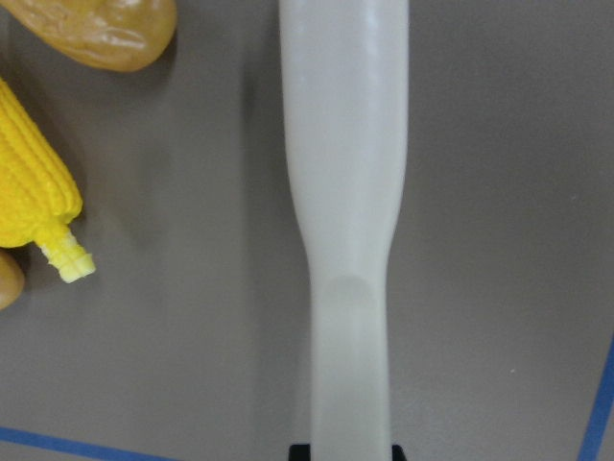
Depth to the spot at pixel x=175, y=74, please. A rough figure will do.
237 mm
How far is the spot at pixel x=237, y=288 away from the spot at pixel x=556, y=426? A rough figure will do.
200 mm
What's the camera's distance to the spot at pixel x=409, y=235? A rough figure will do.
241 mm
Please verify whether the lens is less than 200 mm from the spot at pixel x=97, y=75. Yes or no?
No
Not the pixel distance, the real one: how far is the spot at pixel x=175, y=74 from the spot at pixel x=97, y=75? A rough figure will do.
44 mm
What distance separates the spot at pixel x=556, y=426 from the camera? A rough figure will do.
253 mm
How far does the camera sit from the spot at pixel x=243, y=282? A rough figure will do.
254 mm
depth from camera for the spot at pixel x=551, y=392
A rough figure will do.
250 mm
